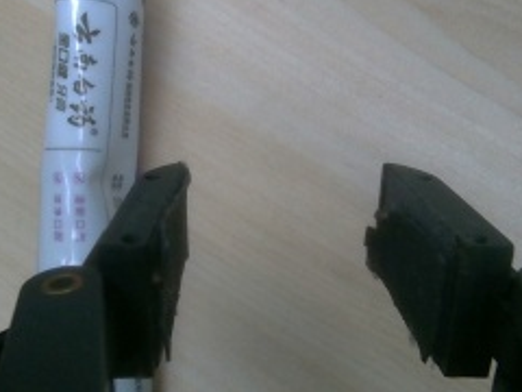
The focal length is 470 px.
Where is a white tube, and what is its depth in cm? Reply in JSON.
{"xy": [92, 112], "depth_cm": 13.4}
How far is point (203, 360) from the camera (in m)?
0.155
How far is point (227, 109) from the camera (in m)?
0.161
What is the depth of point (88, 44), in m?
0.135
